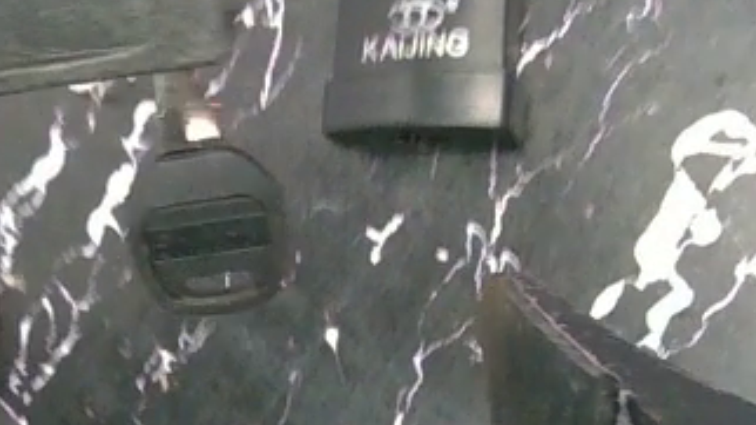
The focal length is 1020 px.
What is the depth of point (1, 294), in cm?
37.7
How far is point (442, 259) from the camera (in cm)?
30.4
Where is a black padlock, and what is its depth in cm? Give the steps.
Location: (428, 31)
Endpoints: (340, 3), (519, 6)
Size in pixels = sqrt((519 - 340)^2 + (6 - 3)^2) = 179 px
True size ≈ 5.3 cm
Depth = focal length * true size / size in pixels = 1020 * 5.3 / 179 = 30.2 cm
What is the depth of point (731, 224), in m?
0.271
